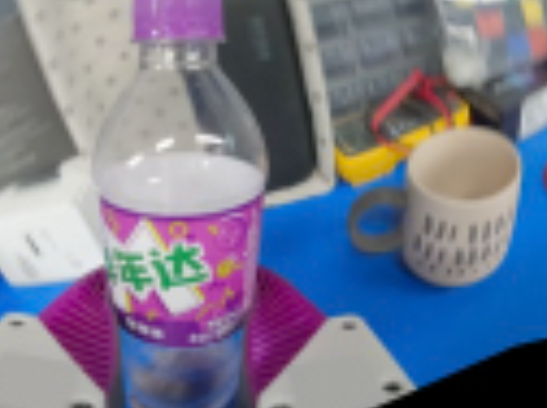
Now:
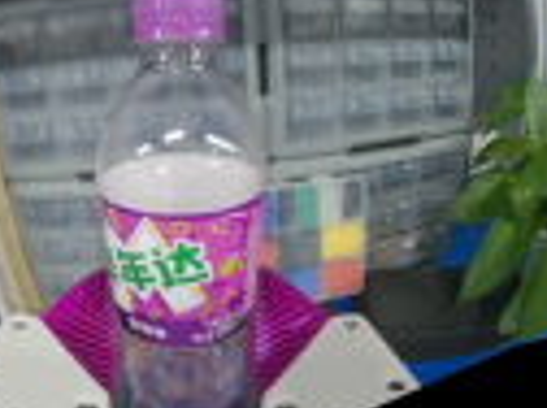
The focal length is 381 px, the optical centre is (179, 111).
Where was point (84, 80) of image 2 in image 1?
out of view
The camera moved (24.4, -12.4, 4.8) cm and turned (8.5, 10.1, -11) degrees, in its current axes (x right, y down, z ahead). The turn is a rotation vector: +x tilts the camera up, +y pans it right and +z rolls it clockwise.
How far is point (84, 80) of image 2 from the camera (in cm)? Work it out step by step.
In image 1: out of view, so can't triangulate
Depth by eye ≈ 35.6 cm
